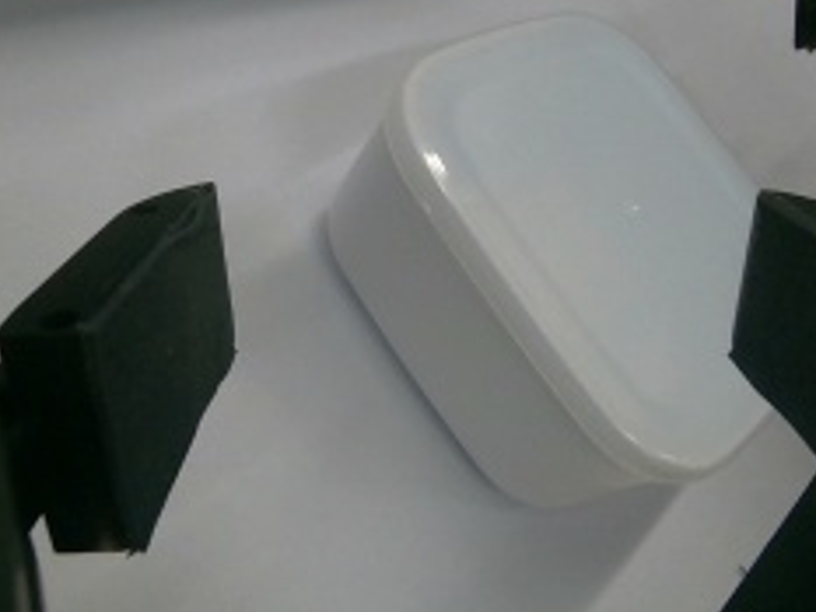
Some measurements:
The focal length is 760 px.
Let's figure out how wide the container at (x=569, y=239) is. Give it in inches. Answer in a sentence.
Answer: The breadth of the container at (x=569, y=239) is about 4.7 inches.
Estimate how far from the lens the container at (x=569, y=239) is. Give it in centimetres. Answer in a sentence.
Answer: In camera coordinates, the container at (x=569, y=239) has a depth of 18.4 centimetres.
